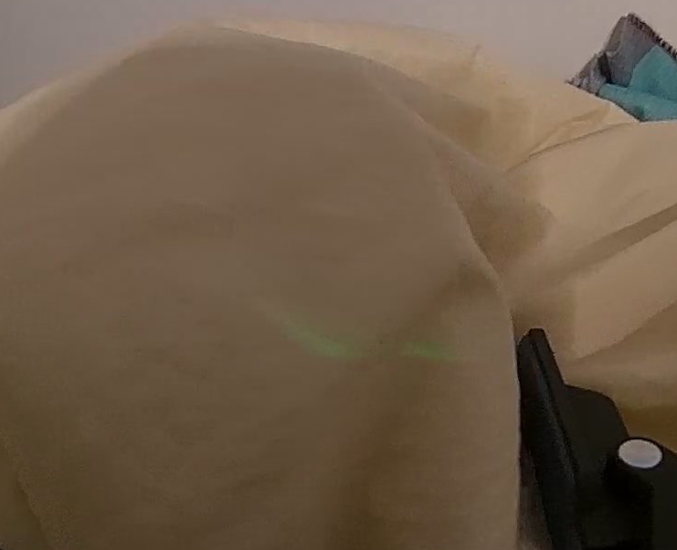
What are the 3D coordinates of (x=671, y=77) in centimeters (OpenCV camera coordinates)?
(14.3, -8.4, 20.1)

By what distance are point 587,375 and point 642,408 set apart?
1.4 centimetres

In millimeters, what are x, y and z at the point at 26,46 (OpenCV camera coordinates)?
(-359, -236, 518)

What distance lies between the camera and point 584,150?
0.155 m

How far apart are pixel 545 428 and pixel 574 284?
1.90 inches

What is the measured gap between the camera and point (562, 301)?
12.3cm

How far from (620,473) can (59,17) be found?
0.549m

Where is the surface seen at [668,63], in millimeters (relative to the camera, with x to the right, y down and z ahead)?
(140, -89, 198)

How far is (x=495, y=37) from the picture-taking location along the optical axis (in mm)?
240

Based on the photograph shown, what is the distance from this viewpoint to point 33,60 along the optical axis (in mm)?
530

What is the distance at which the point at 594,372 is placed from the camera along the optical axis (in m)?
0.109

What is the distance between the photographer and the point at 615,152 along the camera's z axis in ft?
0.503

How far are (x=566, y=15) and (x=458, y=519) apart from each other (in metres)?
0.217

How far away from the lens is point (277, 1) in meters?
0.298

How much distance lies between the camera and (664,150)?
0.494ft

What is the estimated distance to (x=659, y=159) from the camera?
0.149 meters
